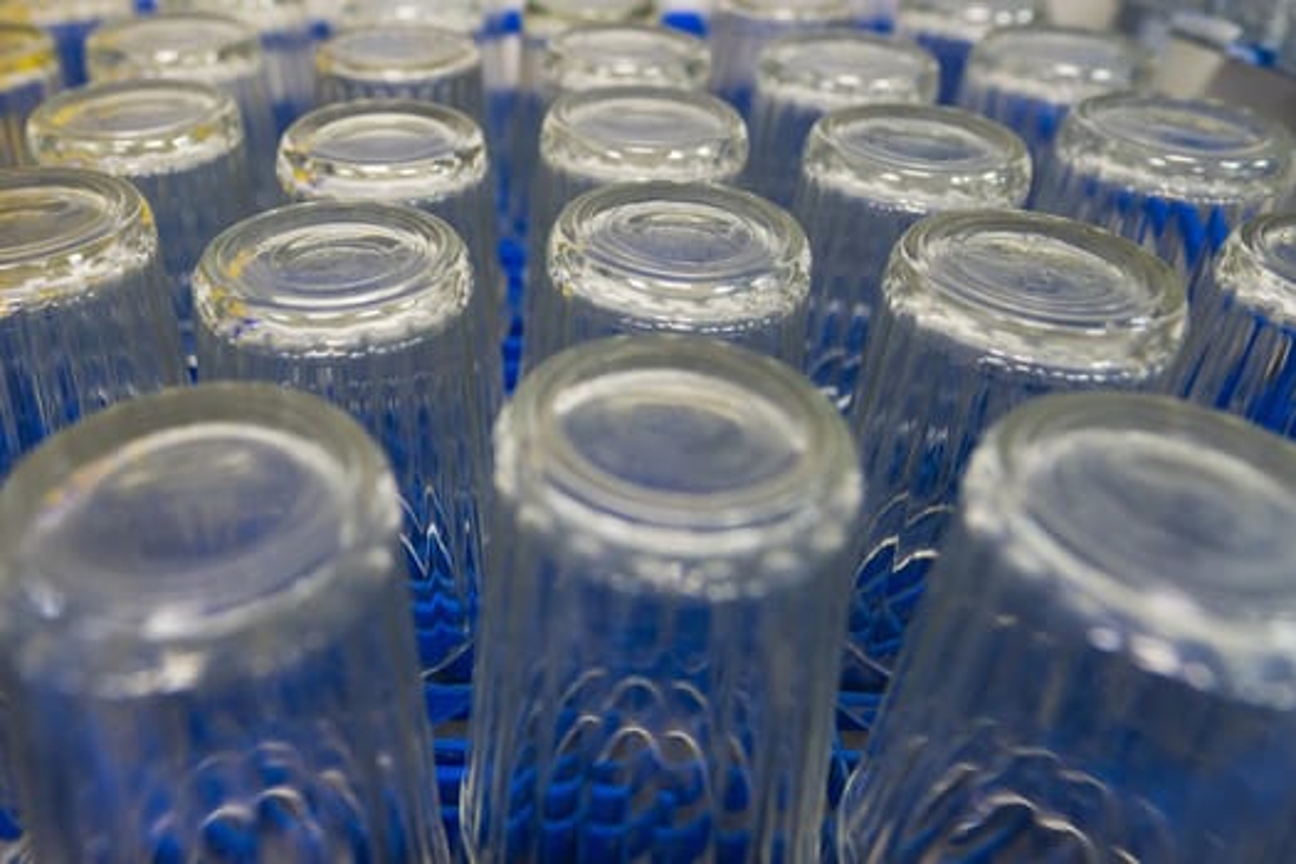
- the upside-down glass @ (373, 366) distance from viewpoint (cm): 32.7
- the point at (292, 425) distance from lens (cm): 28.6
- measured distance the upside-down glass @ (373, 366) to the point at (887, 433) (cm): 11.1
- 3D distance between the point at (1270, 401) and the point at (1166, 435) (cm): 8.4
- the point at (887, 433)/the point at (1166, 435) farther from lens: point at (887, 433)
